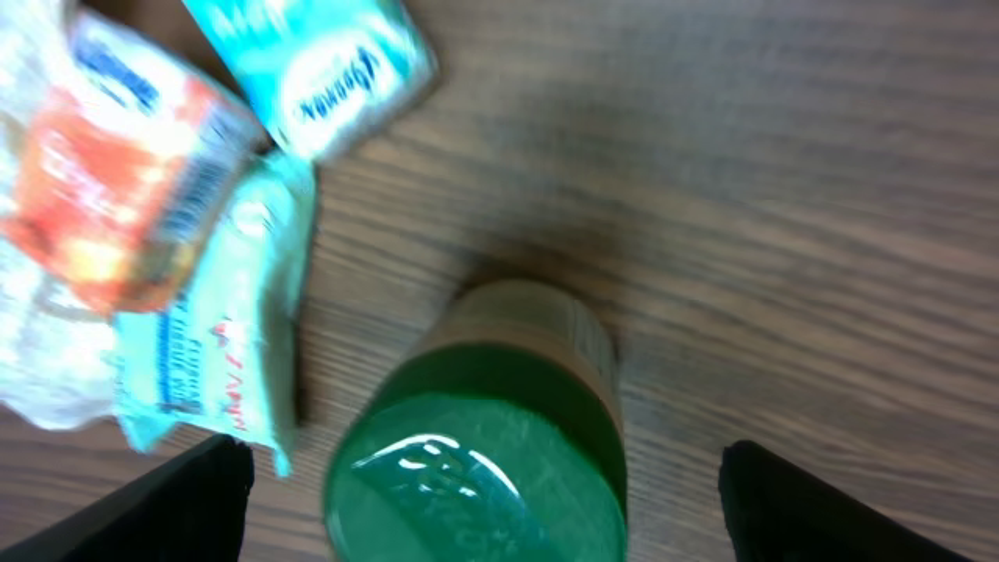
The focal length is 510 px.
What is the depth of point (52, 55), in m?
0.16
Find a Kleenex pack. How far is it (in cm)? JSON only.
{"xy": [331, 63], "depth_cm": 14.1}
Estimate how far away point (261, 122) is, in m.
0.15
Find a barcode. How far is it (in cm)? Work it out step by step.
Position in the image: (206, 174)
Opposite edges: (175, 239), (212, 161)
Size in the image = √((212 − 175)² + (239 − 161)²) = 86 px
Actual size ≈ 2.7 cm
Distance from the camera = focal length × actual size / size in the image = 510 × 2.7 / 86 = 16.0 cm
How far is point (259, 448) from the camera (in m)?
0.22
